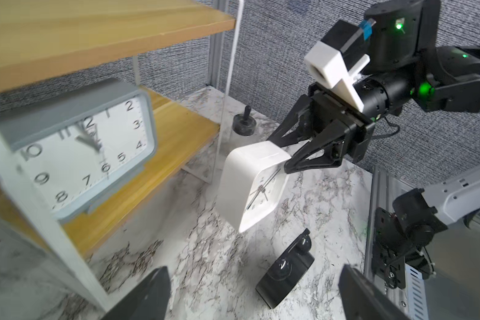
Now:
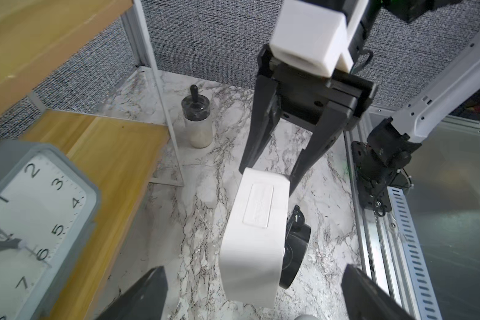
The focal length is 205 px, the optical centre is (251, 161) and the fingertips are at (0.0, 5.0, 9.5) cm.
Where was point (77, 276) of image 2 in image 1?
[115, 199]
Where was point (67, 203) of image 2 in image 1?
[134, 142]
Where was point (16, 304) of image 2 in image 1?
[76, 192]
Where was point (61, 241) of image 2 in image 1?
[119, 167]
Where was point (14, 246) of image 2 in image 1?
[97, 148]
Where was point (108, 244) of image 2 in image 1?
[147, 186]
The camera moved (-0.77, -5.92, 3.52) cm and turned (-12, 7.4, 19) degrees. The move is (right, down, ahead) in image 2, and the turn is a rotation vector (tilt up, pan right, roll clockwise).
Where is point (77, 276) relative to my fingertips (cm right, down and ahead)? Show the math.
Match in image 1: (115, 199)
Lens distortion: small
Corrected for the turn = (115, 199) rotated by (12, -7.4, -19) degrees = (95, 207)
Disparity in y = 207 - 276 = -69 px
Pixels from centre = 207 - 161 = 46 px
Depth = (focal length × move down - pixels from centre × move ahead) / disparity = (205 × (-5.92) - 46 × 3.52) / (-69) = (-1213.6 - 161.92) / (-69) = -1375.52 / (-69) = 19.9 cm
Right of the camera ≈ -17.0 cm
Down from the camera ≈ 10.5 cm
From the fingertips = (right, down, depth) - fingertips = (-17.0, 10.5, 19.9) - (0.0, 5.0, 9.5) = (-17.0, 5.5, 10.4) cm
Is that point where the fingertips would close? no
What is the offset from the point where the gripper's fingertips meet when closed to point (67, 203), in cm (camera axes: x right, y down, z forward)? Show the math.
Match in image 1: (134, 142)
Lens distortion: small, but non-square pixels can throw off triangulation
Depth ≈ 20.4 cm
Right of the camera ≈ -18.5 cm
Down from the camera ≈ 3.9 cm
From the fingertips = (right, down, depth) - fingertips = (-18.5, 3.9, 20.4) - (0.0, 5.0, 9.5) = (-18.5, -1.1, 10.9) cm
Is that point where the fingertips would close? no
